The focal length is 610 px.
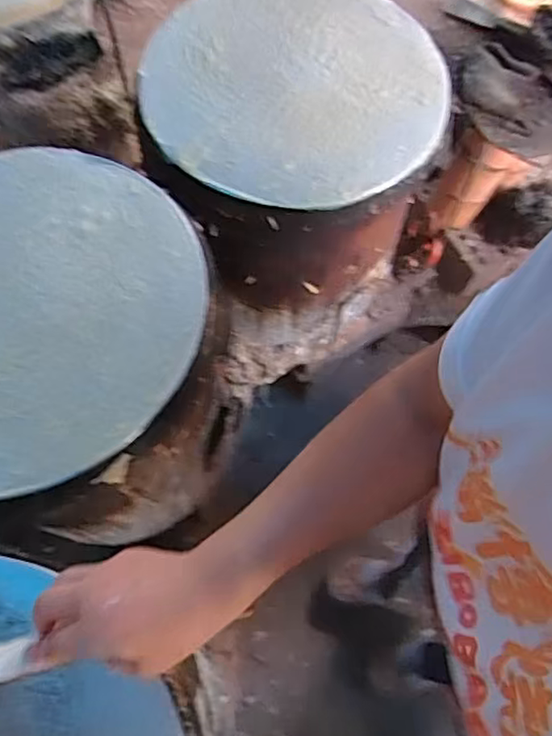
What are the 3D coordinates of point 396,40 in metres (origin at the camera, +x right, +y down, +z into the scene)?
(0.155, -0.422, 0.767)

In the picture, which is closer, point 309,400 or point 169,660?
point 169,660

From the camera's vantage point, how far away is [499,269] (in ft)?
3.914

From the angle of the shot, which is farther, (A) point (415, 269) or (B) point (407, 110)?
(A) point (415, 269)

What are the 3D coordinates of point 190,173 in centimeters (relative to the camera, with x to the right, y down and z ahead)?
(-9.9, -22.5, 69.2)

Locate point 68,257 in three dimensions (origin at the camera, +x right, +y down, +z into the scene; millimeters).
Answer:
(-206, -110, 599)

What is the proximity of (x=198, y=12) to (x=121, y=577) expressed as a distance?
70.7 cm

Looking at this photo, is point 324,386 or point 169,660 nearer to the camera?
point 169,660

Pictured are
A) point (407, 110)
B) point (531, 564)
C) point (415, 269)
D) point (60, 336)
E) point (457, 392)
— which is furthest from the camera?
point (415, 269)

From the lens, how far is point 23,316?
573mm

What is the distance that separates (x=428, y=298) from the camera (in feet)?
4.171

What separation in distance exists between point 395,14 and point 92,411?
2.174ft

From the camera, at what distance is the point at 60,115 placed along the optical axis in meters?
0.983

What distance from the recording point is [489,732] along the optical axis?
30.3 cm

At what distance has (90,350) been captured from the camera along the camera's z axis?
56.3 cm

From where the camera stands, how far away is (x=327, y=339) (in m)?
1.045

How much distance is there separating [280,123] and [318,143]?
51 mm

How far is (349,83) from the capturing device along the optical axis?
2.415 ft

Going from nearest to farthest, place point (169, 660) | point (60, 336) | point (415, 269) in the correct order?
point (169, 660) < point (60, 336) < point (415, 269)

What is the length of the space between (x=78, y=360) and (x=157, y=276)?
112mm

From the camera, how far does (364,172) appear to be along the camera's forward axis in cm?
69.8

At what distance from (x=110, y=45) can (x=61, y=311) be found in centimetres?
69.2

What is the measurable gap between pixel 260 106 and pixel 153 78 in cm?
14.3
